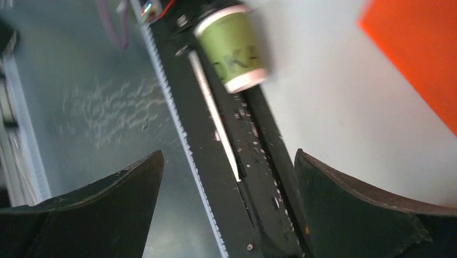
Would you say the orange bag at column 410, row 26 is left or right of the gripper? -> right
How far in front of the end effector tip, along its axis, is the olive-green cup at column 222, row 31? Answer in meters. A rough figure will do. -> about 0.21 m
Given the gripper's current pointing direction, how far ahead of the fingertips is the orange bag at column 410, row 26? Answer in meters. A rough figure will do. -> about 0.16 m
